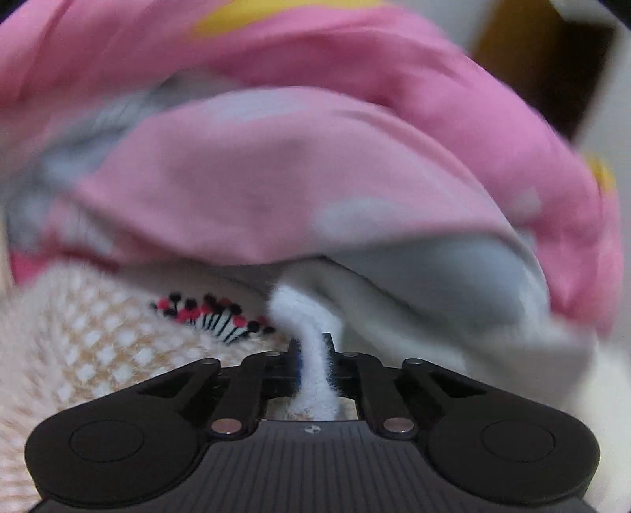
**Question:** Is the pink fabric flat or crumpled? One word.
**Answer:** Crumpled

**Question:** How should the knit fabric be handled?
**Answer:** Grip a fold of it gently and lift slowly so the knit doesn't snag or stretch.

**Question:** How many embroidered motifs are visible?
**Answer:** There is one embroidered motif visible.

**Question:** Say how far the checked knit at (90,347) is from the red-and-black embroidered motif at (213,315). Give it in centimeters. Just the number.
**Answer:** 8.8

